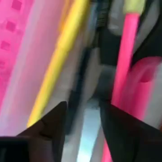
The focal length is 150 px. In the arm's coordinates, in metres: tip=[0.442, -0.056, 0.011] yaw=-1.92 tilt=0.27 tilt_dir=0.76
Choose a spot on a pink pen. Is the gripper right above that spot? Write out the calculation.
Pink pen: pixel (122, 67)
Going straight down, the gripper lands at: (83, 106)
Gap right in the image ≈ 0.023 m
Gap up in the image ≈ 0.033 m
Image right, in the arm's axes = (cos(yaw), sin(yaw)) = (cos(-1.92), sin(-1.92)) = (-0.342, -0.940)
Image up, in the arm's axes = (-sin(yaw), cos(yaw)) = (0.940, -0.342)
Move = gap right × image right + gap up × image up = 0.023 × (-0.342, -0.940) + 0.033 × (0.940, -0.342) = (0.023, -0.033) m
Target = tip + move = (0.442, -0.056) + (0.023, -0.033) = (0.465, -0.089) m
Length of the move = √(0.023² + (-0.033)²) = 0.040 m
Lined up (within 0.02 m)? 0.040 ≥ 0.02, so no
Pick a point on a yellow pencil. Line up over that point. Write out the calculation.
Yellow pencil: pixel (59, 53)
Going straight down, the gripper lands at: (83, 106)
Gap right in the image ≈ -0.014 m
Gap up in the image ≈ 0.039 m
Image right, in the arm's axes = (cos(yaw), sin(yaw)) = (cos(-1.92), sin(-1.92)) = (-0.342, -0.940)
Image up, in the arm's axes = (-sin(yaw), cos(yaw)) = (0.940, -0.342)
Move = gap right × image right + gap up × image up = -0.014 × (-0.342, -0.940) + 0.039 × (0.940, -0.342) = (0.041, 0.000) m
Target = tip + move = (0.442, -0.056) + (0.041, 0.000) = (0.483, -0.056) m
Length of the move = √(0.041² + 0.000²) = 0.041 m
Lined up already (within 0.02 m)? 0.041 ≥ 0.02, so no
